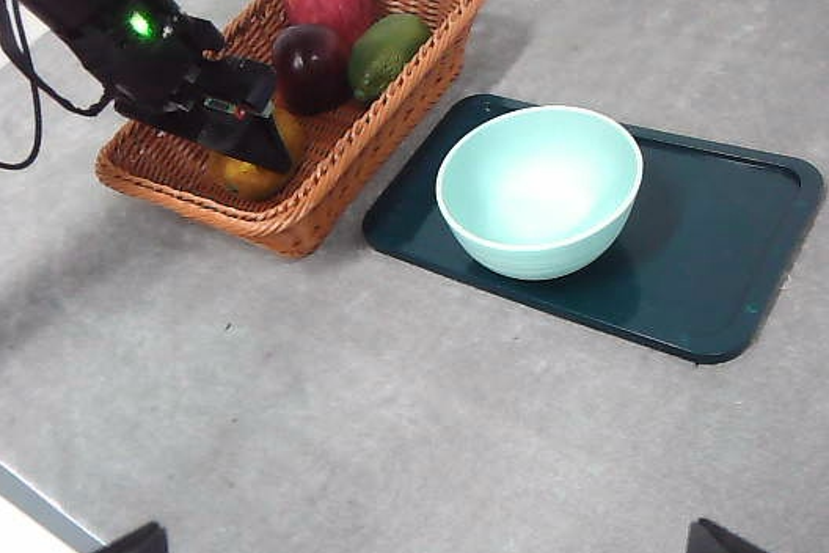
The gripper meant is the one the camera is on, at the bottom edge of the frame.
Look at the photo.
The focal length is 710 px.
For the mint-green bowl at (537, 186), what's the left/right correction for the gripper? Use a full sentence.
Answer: The lateral shift required before the jaws line up with the mint-green bowl at (537, 186) is 7.3 centimetres right.
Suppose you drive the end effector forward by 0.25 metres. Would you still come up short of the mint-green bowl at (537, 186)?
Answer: yes
